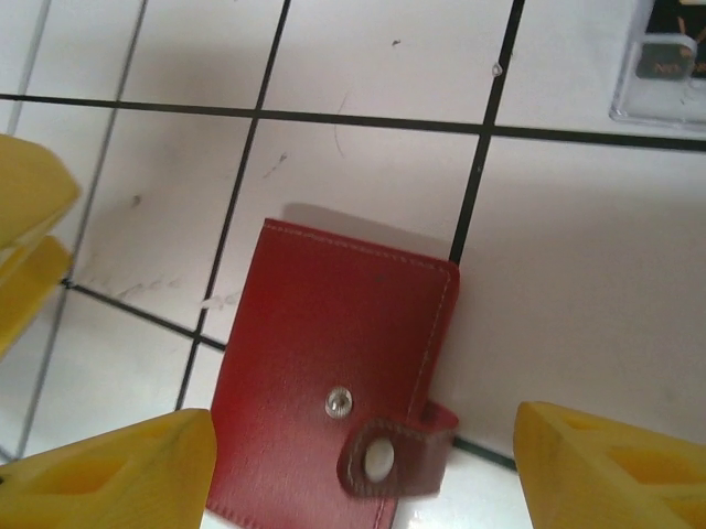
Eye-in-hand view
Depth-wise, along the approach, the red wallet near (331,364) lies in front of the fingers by 45 millimeters.
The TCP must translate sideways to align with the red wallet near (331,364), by 9 millimeters to the left.
